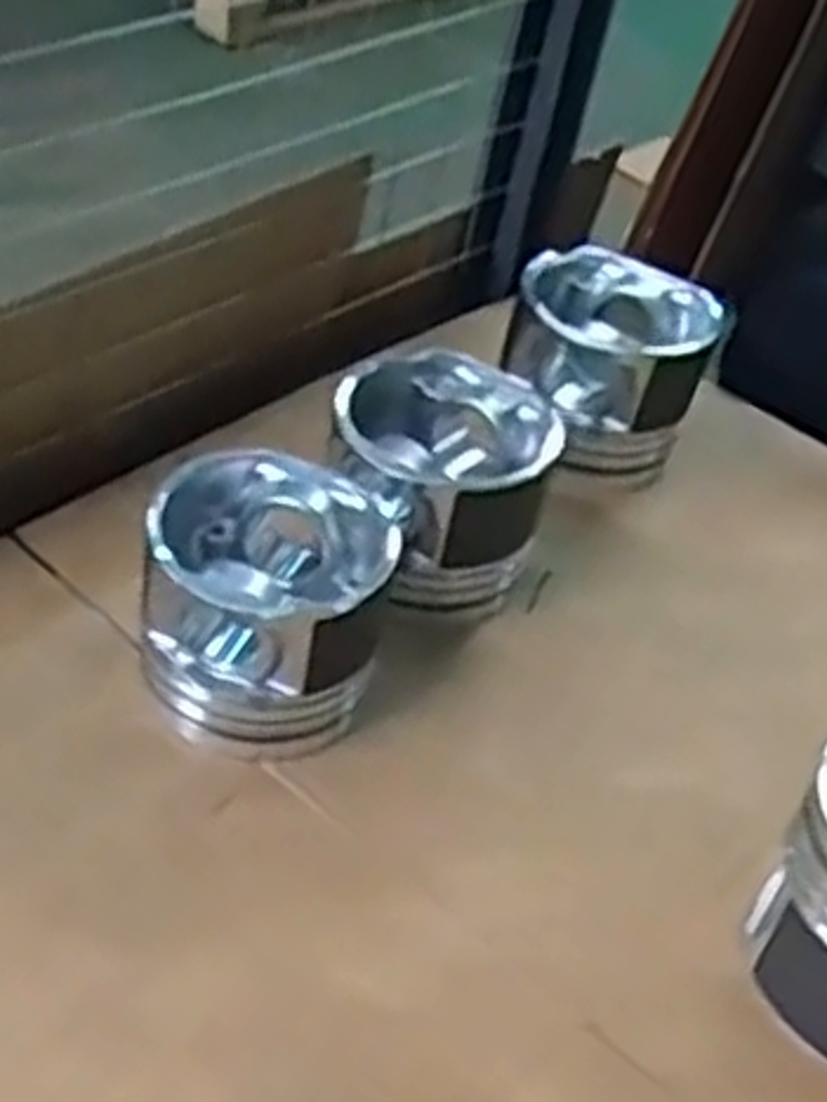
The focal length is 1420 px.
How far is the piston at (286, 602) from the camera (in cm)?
68.1
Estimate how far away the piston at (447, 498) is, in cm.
74.6
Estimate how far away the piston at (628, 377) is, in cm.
84.3
